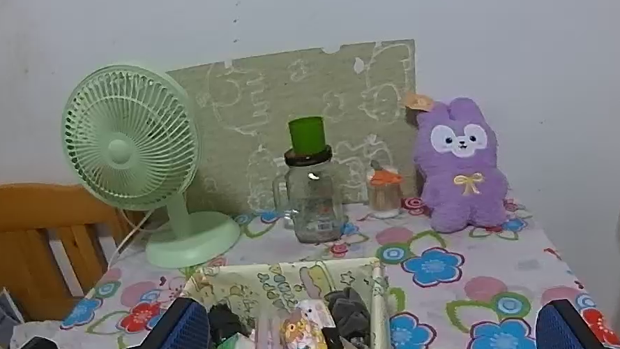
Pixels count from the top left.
- Which direction, right or left, gets the green desk fan over to the purple plush rabbit?
= right
- Quick one: the purple plush rabbit wider than 200 mm?
= No
